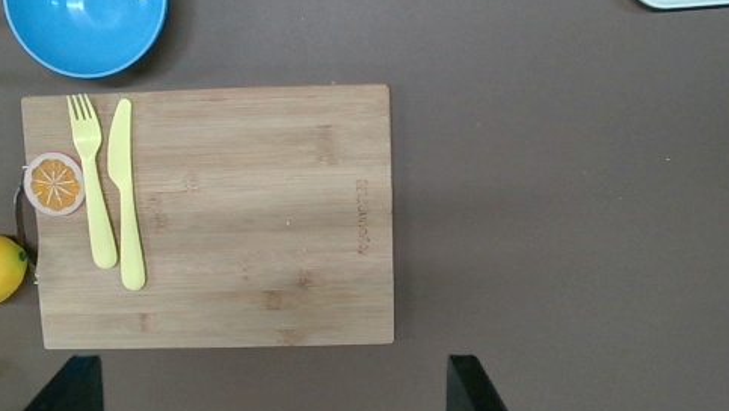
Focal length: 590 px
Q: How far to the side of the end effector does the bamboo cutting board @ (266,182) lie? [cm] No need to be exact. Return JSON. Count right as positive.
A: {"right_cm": -3}
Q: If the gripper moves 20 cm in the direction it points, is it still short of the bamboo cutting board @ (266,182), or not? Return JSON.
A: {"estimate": true}
